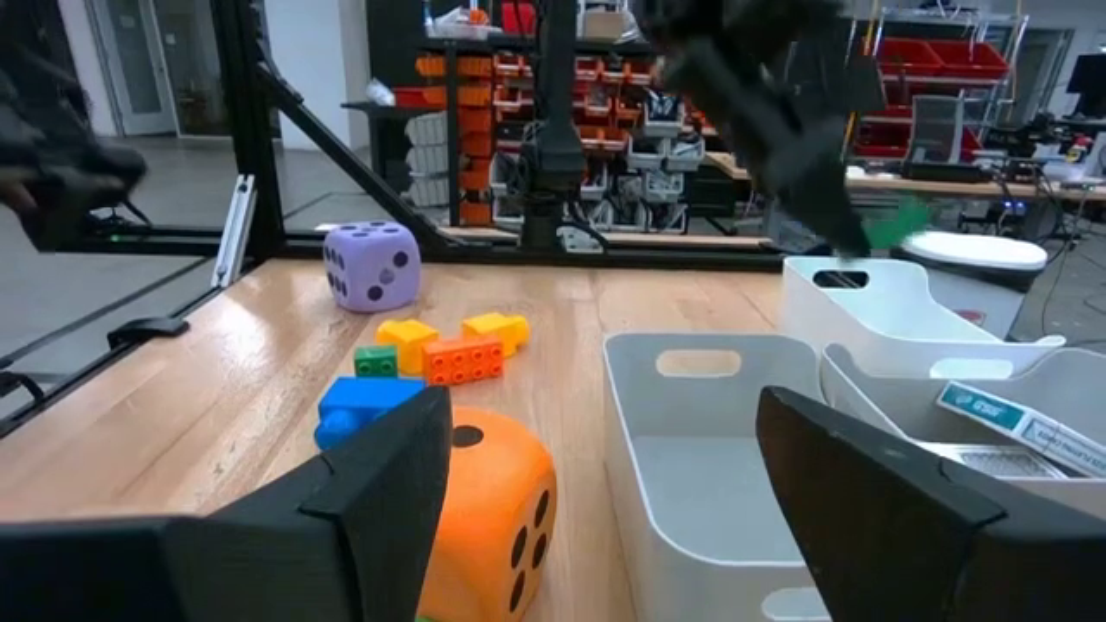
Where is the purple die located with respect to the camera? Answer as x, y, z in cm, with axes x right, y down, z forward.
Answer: -18.2, -6.4, 54.8
